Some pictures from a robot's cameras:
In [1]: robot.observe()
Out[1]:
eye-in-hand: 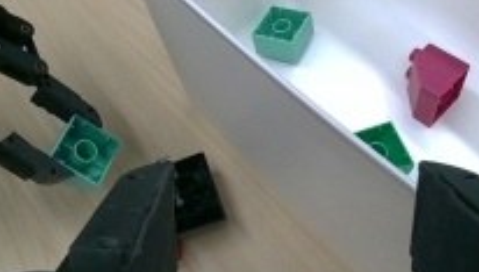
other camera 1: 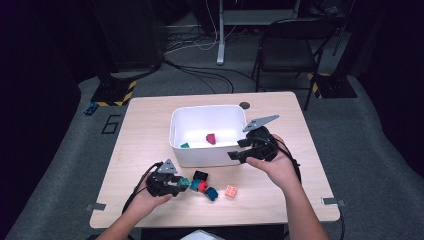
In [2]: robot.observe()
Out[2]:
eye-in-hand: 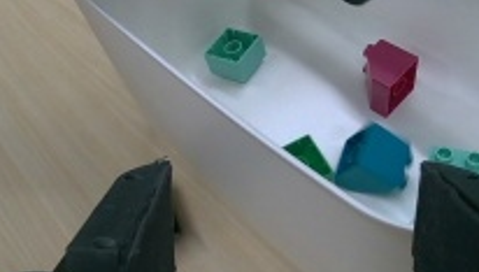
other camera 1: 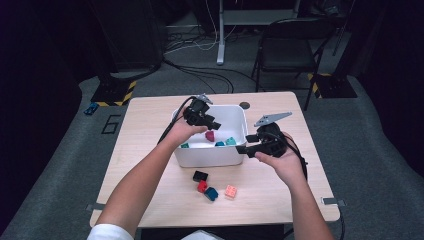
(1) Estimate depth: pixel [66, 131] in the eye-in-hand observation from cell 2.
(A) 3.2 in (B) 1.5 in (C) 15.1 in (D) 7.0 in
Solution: C
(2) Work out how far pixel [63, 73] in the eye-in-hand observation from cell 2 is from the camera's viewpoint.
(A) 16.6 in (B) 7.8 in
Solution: A
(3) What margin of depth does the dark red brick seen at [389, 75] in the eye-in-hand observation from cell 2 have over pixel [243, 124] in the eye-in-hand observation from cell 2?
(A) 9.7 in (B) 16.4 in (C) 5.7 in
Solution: C
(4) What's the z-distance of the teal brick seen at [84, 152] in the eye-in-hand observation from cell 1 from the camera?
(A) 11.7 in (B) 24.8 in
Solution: A
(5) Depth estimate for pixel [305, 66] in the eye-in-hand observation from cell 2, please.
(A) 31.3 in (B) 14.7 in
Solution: B
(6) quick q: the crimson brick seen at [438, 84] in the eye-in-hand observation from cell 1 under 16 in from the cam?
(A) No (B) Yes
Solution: B
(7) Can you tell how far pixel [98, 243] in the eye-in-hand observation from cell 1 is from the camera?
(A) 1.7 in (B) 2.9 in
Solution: B
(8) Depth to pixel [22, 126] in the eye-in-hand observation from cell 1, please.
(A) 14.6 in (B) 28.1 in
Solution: A
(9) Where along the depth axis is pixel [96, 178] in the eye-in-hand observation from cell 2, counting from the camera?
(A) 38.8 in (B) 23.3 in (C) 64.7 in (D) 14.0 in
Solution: D
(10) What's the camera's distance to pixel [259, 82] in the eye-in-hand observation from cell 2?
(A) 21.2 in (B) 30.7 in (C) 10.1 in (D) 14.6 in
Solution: D
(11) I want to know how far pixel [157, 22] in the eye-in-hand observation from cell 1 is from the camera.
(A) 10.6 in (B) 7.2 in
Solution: A
